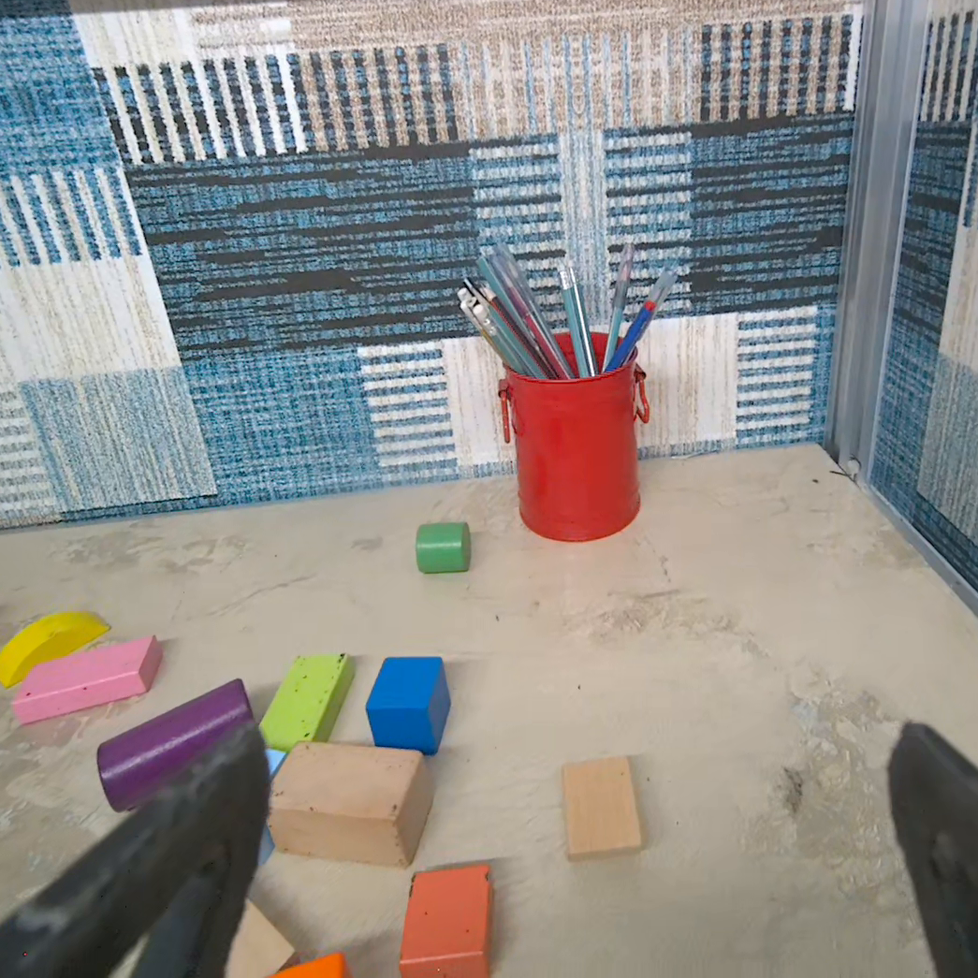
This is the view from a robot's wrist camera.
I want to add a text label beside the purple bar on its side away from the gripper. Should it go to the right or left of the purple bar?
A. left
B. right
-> A
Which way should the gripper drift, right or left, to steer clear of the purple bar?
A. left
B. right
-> B
